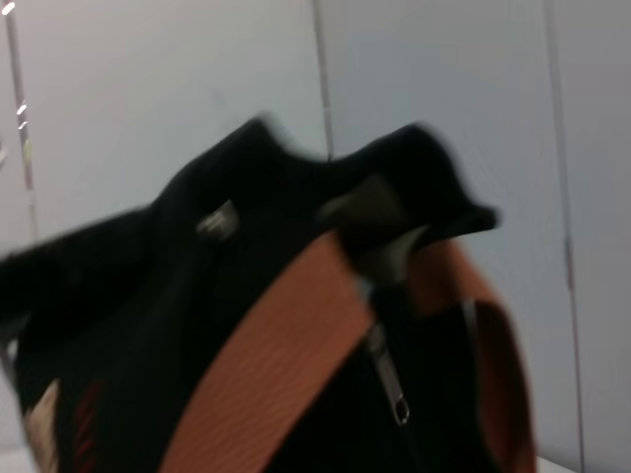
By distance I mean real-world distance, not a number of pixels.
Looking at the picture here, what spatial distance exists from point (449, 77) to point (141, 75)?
37.8cm

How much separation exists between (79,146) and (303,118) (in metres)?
0.296

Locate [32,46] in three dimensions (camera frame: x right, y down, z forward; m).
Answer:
(-0.337, -0.223, 0.699)

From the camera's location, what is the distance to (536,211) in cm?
56.9

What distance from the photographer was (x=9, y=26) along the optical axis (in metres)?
0.688

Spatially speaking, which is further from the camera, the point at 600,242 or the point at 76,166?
the point at 76,166

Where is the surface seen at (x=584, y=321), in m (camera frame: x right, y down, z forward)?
(0.234, 0.074, 0.538)

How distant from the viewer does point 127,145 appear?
0.744 m

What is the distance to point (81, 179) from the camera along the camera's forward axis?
72.1 cm

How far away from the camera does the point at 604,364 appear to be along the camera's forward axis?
1.722ft

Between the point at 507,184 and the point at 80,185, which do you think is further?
the point at 80,185

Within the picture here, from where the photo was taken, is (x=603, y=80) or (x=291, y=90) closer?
(x=603, y=80)

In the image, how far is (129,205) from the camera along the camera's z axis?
74.6 cm

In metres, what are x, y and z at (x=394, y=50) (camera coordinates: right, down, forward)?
(0.087, -0.225, 0.719)

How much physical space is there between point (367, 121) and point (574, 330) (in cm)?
37.2

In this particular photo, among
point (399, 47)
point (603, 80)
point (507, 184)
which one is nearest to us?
point (603, 80)

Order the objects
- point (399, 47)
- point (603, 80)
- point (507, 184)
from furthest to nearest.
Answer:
point (399, 47) > point (507, 184) > point (603, 80)

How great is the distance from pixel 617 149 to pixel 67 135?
58.9 centimetres

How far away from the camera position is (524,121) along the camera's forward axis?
0.570 metres

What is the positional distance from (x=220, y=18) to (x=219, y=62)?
0.191 feet

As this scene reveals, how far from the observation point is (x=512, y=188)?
1.940 feet

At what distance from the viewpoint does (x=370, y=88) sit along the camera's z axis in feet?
2.521

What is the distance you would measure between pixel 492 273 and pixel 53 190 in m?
0.509
